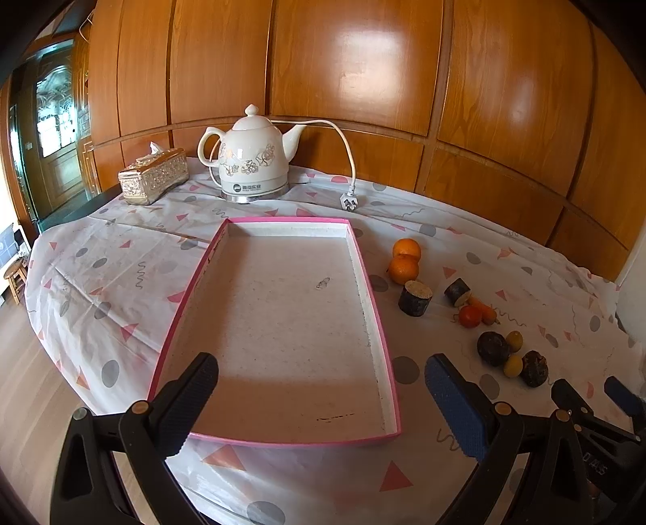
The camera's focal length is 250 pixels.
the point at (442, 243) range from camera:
387 millimetres.
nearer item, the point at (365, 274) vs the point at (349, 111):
The point at (365, 274).
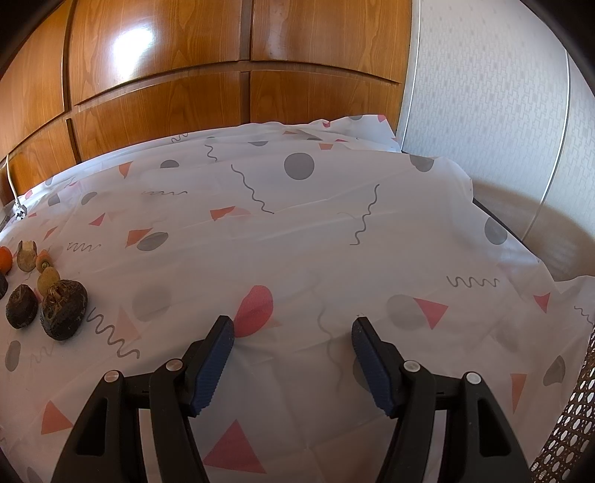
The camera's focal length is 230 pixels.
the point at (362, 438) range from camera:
76 millimetres.
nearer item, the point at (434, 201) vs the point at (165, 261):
The point at (165, 261).
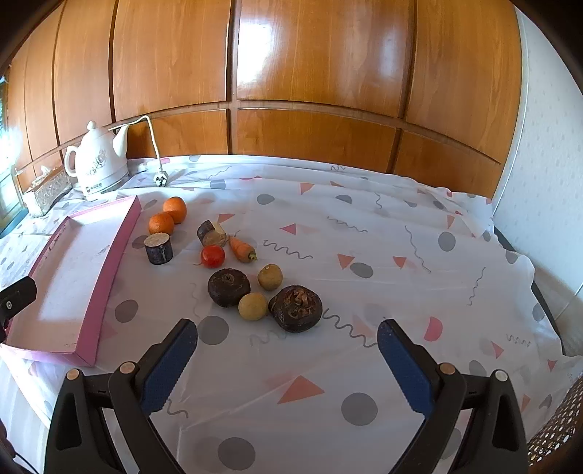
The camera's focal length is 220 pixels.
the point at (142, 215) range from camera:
322 millimetres.
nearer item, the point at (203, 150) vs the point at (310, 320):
The point at (310, 320).
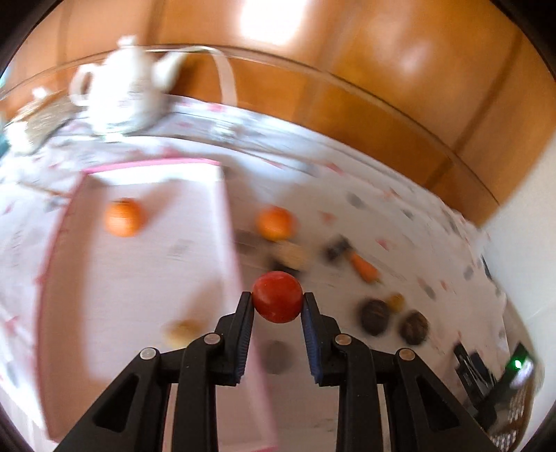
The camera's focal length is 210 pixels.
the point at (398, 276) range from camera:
276 millimetres.
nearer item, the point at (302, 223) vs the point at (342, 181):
The point at (302, 223).
